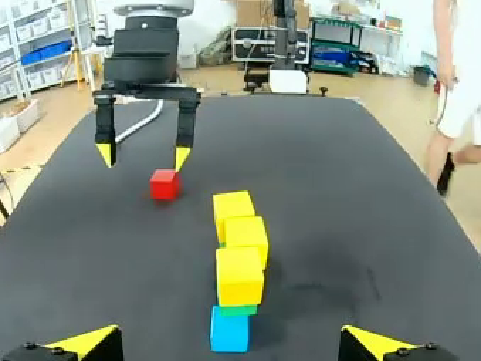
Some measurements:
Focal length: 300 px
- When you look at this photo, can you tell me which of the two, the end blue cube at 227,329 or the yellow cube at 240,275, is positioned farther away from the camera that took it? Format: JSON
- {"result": "end blue cube"}
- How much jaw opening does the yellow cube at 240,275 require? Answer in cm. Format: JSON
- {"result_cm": 3.0}
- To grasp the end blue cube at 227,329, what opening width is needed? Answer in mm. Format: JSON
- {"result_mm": 30}
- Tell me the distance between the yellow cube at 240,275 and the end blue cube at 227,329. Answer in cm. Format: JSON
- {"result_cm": 6.2}
